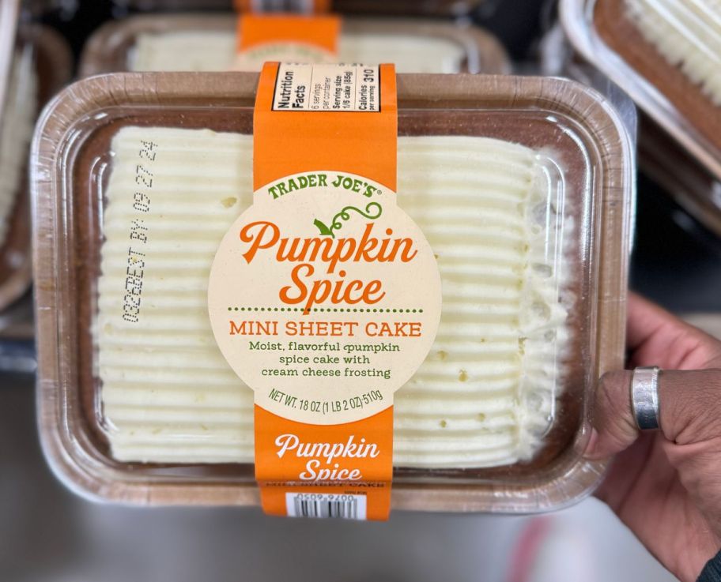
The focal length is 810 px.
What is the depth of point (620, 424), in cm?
26.4
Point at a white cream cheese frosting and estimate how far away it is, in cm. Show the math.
Position in the image: (462, 364)
Edge pixels: (98, 301), (564, 309)
Span in pixels = sqrt((564 - 98)^2 + (309 - 301)^2) = 466 px
True span ≈ 15.6 cm
Depth = focal length * true span / span in pixels = 810 * 15.6 / 466 = 27.1 cm
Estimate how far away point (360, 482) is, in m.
0.275
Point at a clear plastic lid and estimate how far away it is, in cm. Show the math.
Position in the image: (477, 219)
Edge pixels: (36, 291), (624, 286)
Span in pixels = sqrt((624 - 36)^2 + (291 - 286)^2) = 588 px
True span ≈ 20.0 cm
Depth = focal length * true span / span in pixels = 810 * 20.0 / 588 = 27.6 cm
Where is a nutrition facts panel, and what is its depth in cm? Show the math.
Position in the image: (327, 88)
Edge pixels: (275, 88), (379, 88)
Span in pixels = 379 - 275 = 104 px
True span ≈ 3.5 cm
Depth = focal length * true span / span in pixels = 810 * 3.5 / 104 = 27.3 cm
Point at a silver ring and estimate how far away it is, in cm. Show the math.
Position in the image: (646, 397)
Edge pixels: (644, 367), (647, 429)
Span in pixels = sqrt((647 - 644)^2 + (429 - 367)^2) = 62 px
True span ≈ 2.0 cm
Depth = focal length * true span / span in pixels = 810 * 2.0 / 62 = 26.1 cm
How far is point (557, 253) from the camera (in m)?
0.278
